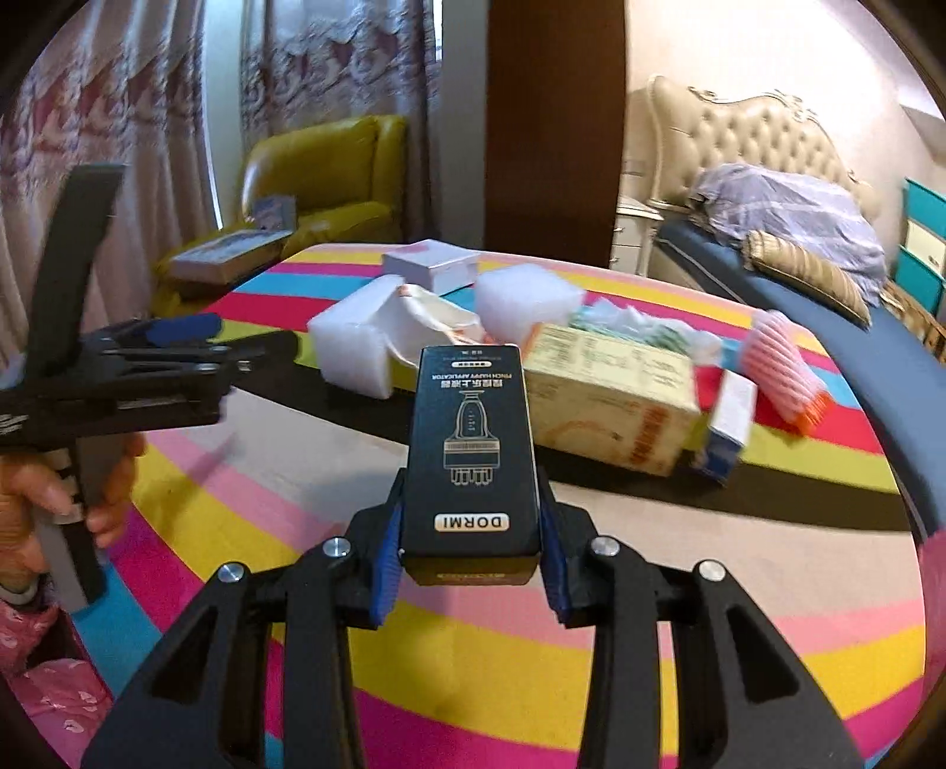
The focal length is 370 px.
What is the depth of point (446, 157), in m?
1.312
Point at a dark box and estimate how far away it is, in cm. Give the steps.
Location: (471, 490)
Endpoints: (407, 465), (534, 464)
Apparent span = sqrt((534 - 407)^2 + (465 - 464)^2) = 127 px
Physical span: about 3.9 cm
Distance = focal length * physical span / apparent span = 370 * 3.9 / 127 = 11.4 cm
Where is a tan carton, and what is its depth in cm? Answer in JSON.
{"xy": [615, 401], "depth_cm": 17.3}
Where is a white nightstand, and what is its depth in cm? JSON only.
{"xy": [635, 222], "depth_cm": 137.0}
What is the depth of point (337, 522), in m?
0.170
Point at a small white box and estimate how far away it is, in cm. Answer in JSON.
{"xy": [734, 412], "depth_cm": 17.8}
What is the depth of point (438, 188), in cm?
146.3
